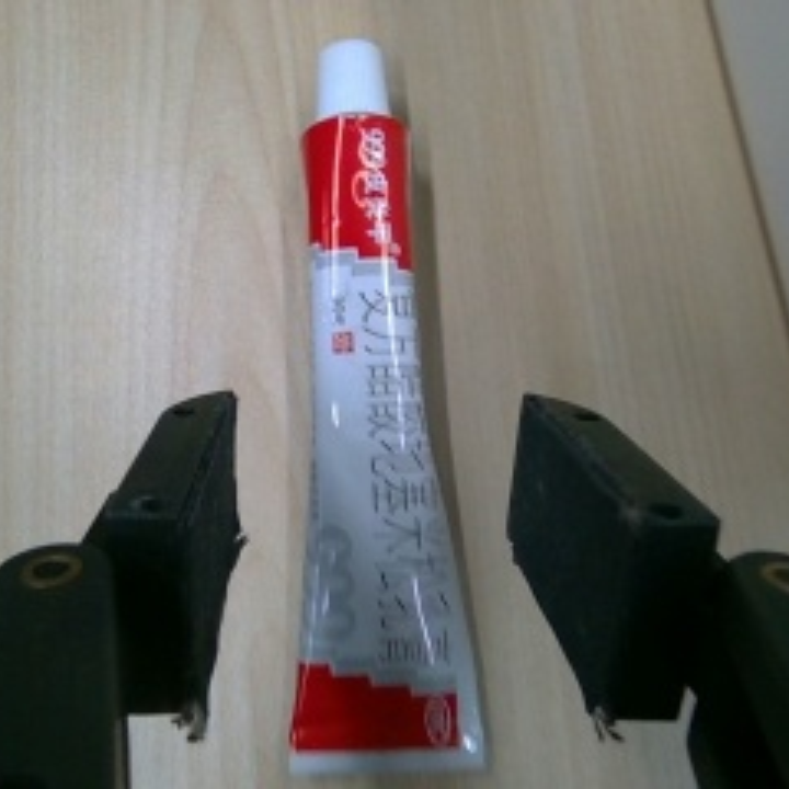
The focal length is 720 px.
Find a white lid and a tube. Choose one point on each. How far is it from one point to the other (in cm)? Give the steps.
White lid: pixel (350, 90), depth ≈ 13.6 cm
Tube: pixel (386, 718), depth ≈ 12.6 cm
Gap across the image ≈ 11.5 cm
Depth gap = 13.6 - 12.6 = 1.0 cm
Total distance = sqrt(gap across the image^2 + depth gap^2) = sqrt(11.5^2 + 1.0^2) = 11.5 cm
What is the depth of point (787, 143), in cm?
13.2
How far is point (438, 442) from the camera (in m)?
0.144
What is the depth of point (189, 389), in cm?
15.1
